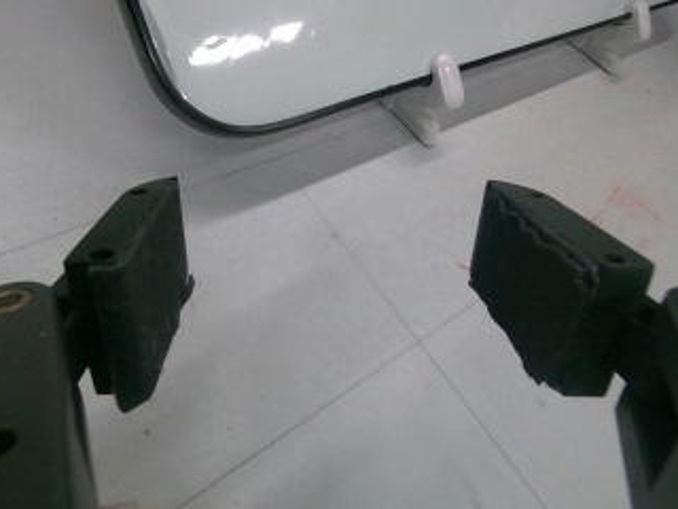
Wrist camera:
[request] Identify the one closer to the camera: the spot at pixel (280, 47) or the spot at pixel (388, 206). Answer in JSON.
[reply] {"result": "spot at pixel (280, 47)"}
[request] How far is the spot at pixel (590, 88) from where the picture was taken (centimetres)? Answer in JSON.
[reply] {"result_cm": 29.2}
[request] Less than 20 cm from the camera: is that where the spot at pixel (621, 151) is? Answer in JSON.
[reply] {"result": false}
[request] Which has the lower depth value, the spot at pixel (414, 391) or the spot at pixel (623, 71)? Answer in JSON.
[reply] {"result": "spot at pixel (414, 391)"}
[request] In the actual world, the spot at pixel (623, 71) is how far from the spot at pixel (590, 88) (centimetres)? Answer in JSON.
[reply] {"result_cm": 4.5}
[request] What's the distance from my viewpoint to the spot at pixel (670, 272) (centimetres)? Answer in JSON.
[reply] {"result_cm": 22.2}
